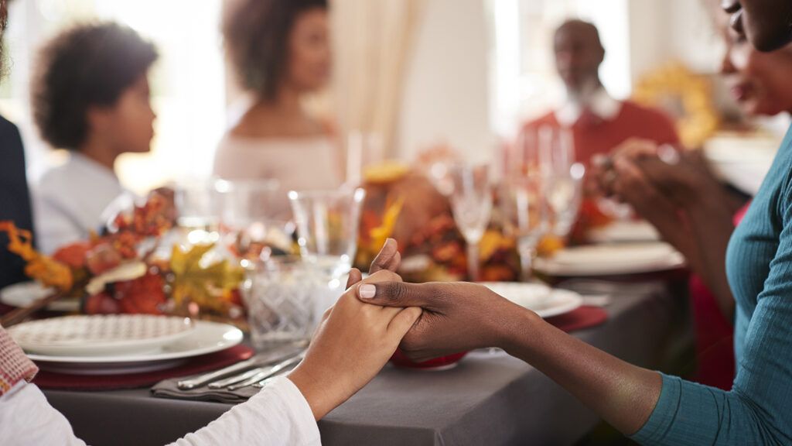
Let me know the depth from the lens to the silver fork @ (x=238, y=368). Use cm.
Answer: 164.4 cm
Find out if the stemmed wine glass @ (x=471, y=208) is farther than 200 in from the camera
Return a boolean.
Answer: False
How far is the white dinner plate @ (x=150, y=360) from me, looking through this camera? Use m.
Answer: 1.647 m
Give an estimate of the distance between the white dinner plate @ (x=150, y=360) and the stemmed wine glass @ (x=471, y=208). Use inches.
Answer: 28.0 in
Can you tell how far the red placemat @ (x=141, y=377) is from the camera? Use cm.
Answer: 164.8 cm
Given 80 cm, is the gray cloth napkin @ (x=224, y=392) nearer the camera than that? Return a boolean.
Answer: False
